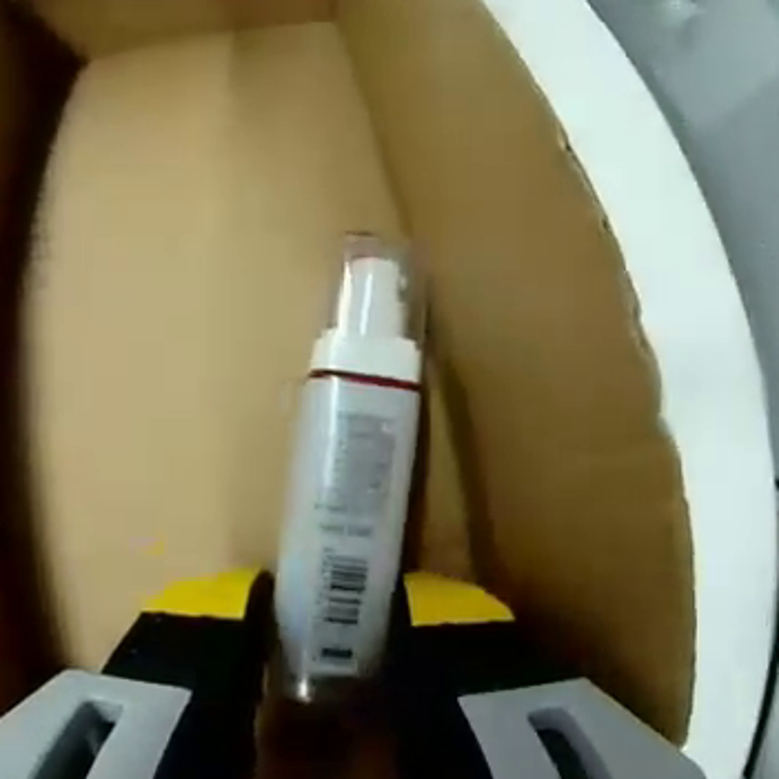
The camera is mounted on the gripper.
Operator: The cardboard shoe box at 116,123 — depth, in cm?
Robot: Approx. 15.7 cm.
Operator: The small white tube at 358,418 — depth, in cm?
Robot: Approx. 10.4 cm.
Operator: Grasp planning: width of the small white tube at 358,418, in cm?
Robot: Approx. 2.6 cm.
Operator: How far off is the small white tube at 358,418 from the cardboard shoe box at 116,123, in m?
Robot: Approx. 0.151 m.
